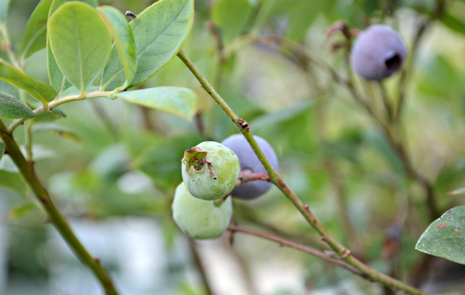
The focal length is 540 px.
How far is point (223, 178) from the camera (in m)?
0.104
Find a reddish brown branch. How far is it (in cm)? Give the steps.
Location: (299, 247)
Endpoints: (230, 225), (370, 279)
Size in the image = sqrt((370 - 230)^2 + (279 - 225)^2) = 150 px
Actual size ≈ 3.5 cm
Depth = focal length * actual size / size in the image = 540 * 3.5 / 150 = 12.6 cm
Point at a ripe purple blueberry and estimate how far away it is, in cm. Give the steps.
Location: (251, 164)
Endpoints: (241, 134), (256, 197)
Size in the image = sqrt((256 - 241)^2 + (197 - 134)^2) = 65 px
Actual size ≈ 1.5 cm
Depth = focal length * actual size / size in the image = 540 * 1.5 / 65 = 12.5 cm
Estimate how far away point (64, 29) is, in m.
0.103
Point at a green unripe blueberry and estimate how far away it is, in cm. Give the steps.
Location: (200, 215)
Endpoints: (172, 204), (228, 225)
Size in the image = sqrt((228 - 172)^2 + (225 - 204)^2) = 60 px
Actual size ≈ 1.4 cm
Depth = focal length * actual size / size in the image = 540 * 1.4 / 60 = 12.6 cm
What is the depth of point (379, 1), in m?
0.168
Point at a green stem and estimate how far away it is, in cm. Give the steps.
Location: (61, 102)
Endpoints: (8, 126), (113, 90)
Size in the image = sqrt((113 - 8)^2 + (126 - 90)^2) = 111 px
Actual size ≈ 2.3 cm
Depth = focal length * actual size / size in the image = 540 * 2.3 / 111 = 11.2 cm
